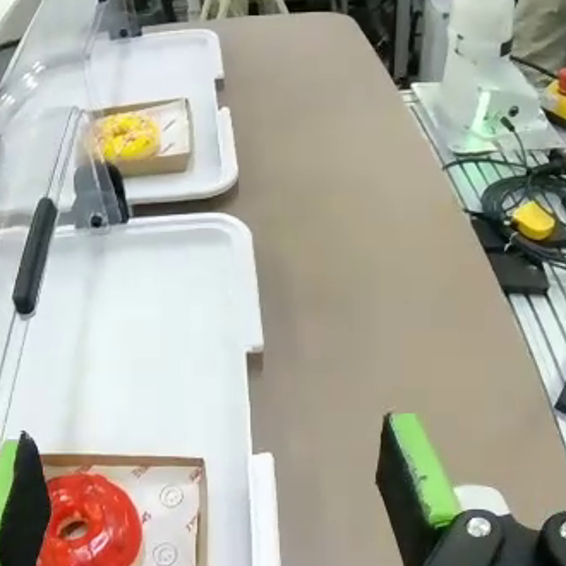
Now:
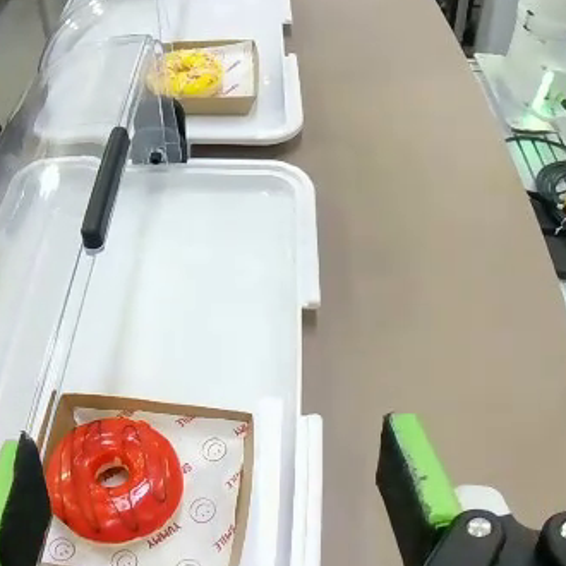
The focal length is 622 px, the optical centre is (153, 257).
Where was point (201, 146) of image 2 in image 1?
[141, 206]
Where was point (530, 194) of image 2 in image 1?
[475, 215]
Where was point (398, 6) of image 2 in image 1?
[330, 47]
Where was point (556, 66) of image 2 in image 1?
[492, 85]
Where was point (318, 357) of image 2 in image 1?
[267, 398]
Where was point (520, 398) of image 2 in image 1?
[473, 415]
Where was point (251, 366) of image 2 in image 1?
[201, 413]
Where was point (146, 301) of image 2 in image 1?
[97, 360]
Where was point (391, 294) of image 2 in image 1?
[336, 329]
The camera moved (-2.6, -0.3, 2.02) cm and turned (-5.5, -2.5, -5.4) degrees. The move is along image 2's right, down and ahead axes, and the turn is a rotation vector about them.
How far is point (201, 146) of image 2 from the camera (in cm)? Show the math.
Same point in image 1: (141, 206)
Lens distortion: small
With the camera's turn undone = (141, 206) rotated by (5.5, 2.5, 5.4) degrees = (176, 146)
Shift in x = 176 - 201 = -25 px
Pixels from centre = 176 - 153 = 23 px
Depth = (focal length * move right - pixels from centre * move ahead) / shift = (622 * (-2.6) - 23 * 2.02) / (-25) = (-1617.2 - 46.46) / (-25) = -1663.66 / (-25) = 66.5 cm
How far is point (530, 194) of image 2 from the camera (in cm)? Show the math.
Same point in image 1: (475, 215)
Lens distortion: too large to triangulate
Depth by eye ~ 75.2 cm
